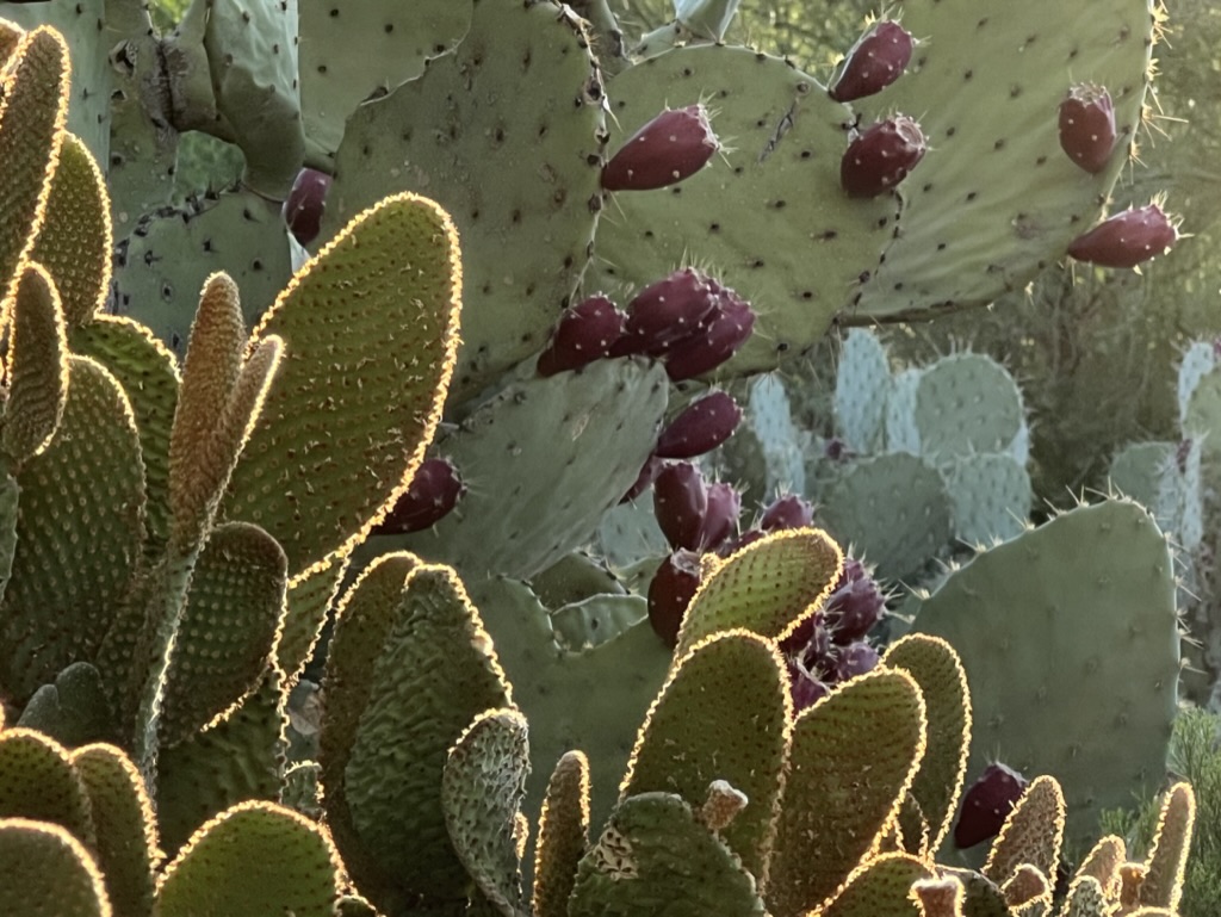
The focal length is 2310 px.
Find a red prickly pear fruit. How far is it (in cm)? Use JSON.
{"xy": [663, 152], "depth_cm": 146.6}
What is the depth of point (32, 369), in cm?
73.0
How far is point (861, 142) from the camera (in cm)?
177.3
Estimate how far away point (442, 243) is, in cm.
76.1
